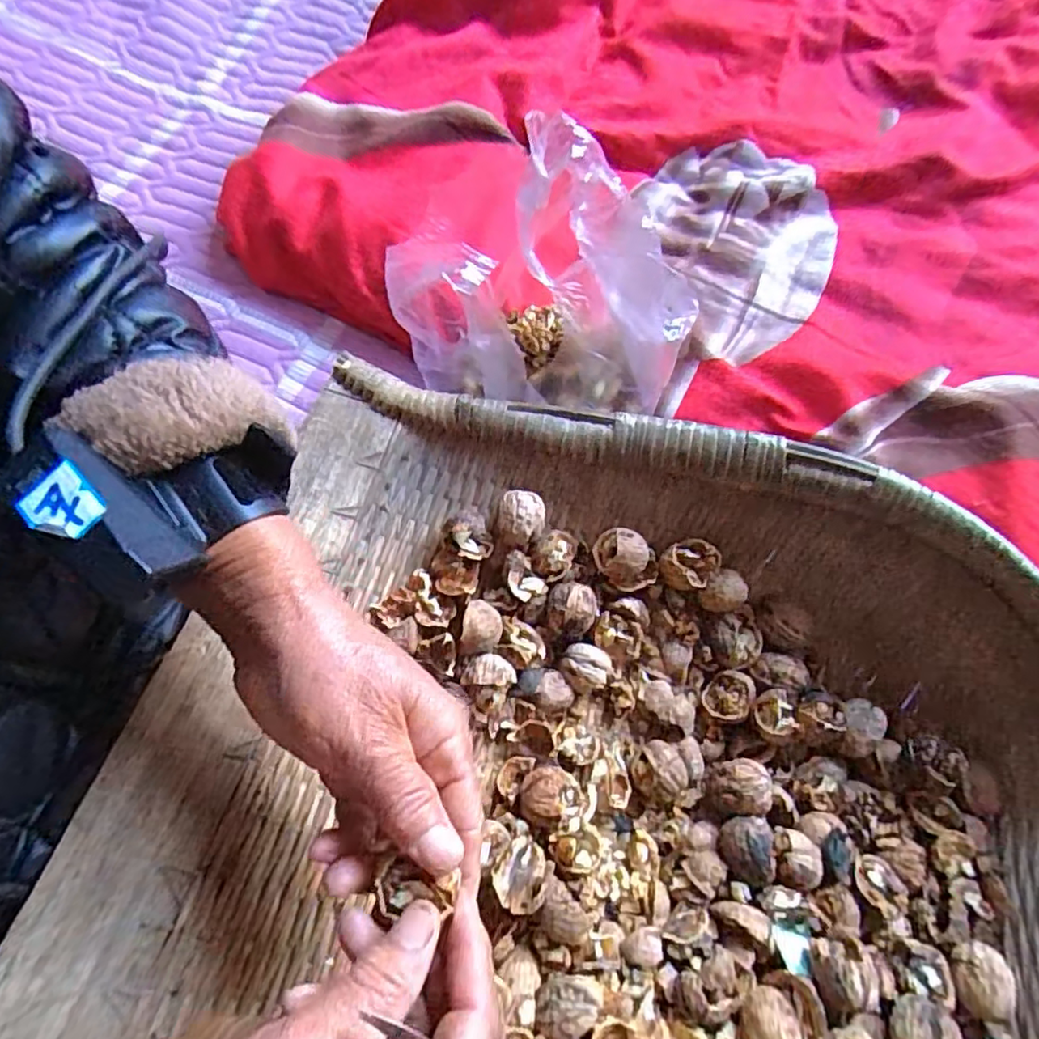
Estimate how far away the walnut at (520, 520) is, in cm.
38.3
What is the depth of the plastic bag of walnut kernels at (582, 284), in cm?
38.4
